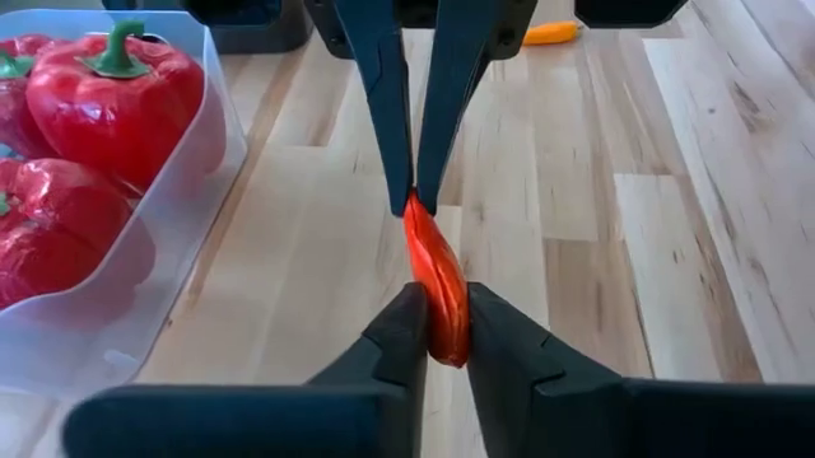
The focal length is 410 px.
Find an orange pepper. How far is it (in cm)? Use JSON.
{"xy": [437, 271], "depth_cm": 10.2}
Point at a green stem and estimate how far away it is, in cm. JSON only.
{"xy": [115, 64], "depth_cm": 19.4}
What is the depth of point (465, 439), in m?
0.167
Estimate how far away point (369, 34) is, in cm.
11.8
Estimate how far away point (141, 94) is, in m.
0.188
